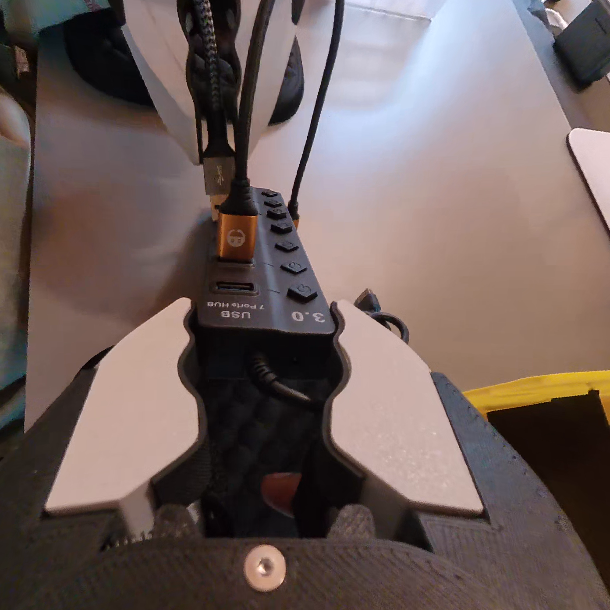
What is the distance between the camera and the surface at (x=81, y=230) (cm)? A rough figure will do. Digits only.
21
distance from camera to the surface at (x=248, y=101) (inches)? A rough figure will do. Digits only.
6
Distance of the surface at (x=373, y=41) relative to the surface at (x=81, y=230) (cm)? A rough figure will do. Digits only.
36
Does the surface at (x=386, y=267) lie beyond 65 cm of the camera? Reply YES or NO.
NO
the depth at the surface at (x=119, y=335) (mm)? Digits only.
198
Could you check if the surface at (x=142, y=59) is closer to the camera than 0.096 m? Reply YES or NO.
NO
